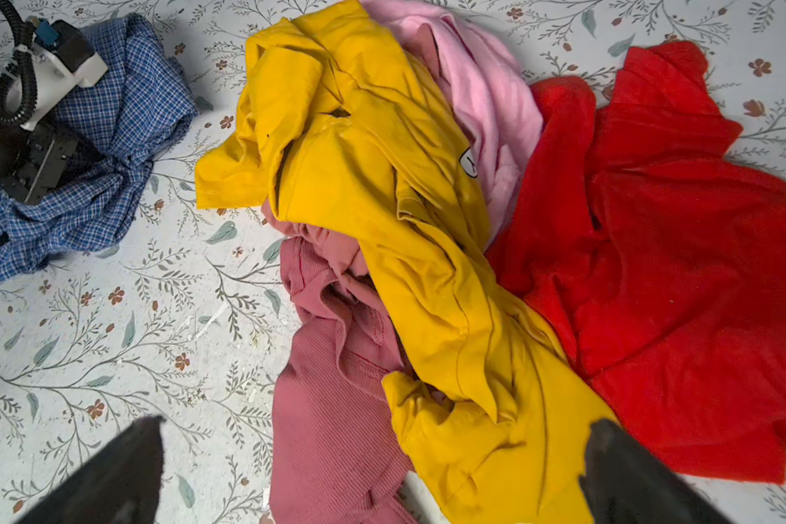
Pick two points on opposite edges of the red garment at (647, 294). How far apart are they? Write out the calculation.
True size ≈ 18.8 cm
Edges: (573, 366), (770, 175)
Size in pixels = √((770 − 573)² + (366 − 175)²) = 274 px
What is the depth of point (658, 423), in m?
0.250
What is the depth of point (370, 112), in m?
0.310
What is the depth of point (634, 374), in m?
0.253
